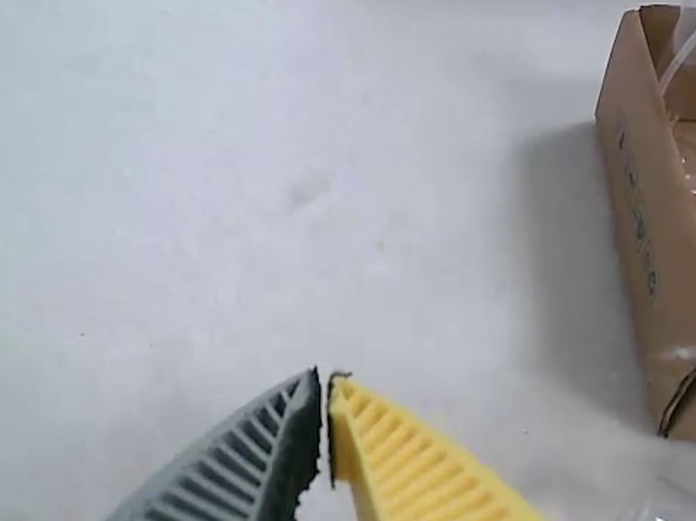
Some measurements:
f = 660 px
Looking at the spot at pixel column 444, row 261 and the spot at pixel column 9, row 37, what sits nearer the lens is the spot at pixel column 444, row 261.
In this image, the depth of the spot at pixel column 527, row 58 is roughly 39.7 centimetres.
The spot at pixel column 64, row 45 is at a depth of 42.7 centimetres.
Comparing the spot at pixel column 440, row 173 with the spot at pixel column 144, row 400, the nearer to the camera is the spot at pixel column 144, row 400.
Measured from the camera, the spot at pixel column 227, row 40 is 42.1 centimetres away.
The estimated distance from the spot at pixel column 144, row 400 to the spot at pixel column 527, row 58 is 29.2 centimetres.
